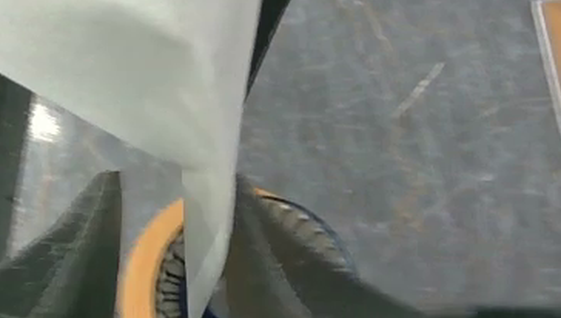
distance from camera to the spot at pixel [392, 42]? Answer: It's 58.1 cm away.
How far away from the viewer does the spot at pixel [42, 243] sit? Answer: Its depth is about 9.9 cm.
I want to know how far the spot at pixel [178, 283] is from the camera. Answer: 31.7 cm or so.
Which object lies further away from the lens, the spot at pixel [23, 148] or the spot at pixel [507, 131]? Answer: It's the spot at pixel [507, 131].
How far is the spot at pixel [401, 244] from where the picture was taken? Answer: It's about 54.7 cm away.
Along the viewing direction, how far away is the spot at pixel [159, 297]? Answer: The depth is 30.8 cm.
